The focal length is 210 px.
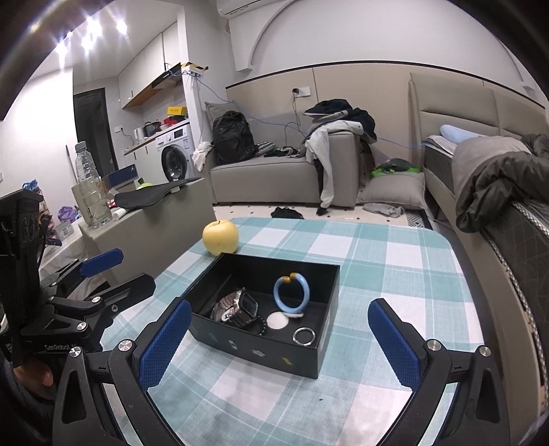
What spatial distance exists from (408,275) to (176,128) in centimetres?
234.3

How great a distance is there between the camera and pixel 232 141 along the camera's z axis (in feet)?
5.003

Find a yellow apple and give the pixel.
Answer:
[220,237]

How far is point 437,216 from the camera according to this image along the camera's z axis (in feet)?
3.533

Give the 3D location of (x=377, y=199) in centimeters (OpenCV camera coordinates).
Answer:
(64.6, -25.8, 128.8)

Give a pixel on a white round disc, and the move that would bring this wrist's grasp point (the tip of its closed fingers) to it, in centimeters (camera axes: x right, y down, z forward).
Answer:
(278, 321), offset (-0.4, 7.5, 13.8)

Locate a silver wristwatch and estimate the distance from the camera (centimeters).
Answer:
(236, 309), 24.6 centimeters

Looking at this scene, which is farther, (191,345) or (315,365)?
(191,345)

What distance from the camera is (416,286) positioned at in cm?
27.7

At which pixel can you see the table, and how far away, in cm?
(395, 261), 33.8 cm

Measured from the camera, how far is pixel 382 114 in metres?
1.462

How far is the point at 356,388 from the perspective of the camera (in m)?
0.171

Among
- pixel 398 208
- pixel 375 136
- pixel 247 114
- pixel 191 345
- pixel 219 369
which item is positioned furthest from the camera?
pixel 247 114

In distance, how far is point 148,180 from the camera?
2454mm

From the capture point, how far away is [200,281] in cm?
26.2

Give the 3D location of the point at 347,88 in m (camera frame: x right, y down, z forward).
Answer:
(0.595, -1.327, 1.470)

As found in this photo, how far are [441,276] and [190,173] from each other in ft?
7.223

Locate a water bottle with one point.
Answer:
[90,192]

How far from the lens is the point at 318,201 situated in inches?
55.61

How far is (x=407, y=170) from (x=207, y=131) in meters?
1.816

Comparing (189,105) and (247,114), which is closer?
(189,105)

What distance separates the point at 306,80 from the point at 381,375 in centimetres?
214.7

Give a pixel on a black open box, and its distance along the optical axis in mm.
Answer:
[260,353], 196 mm
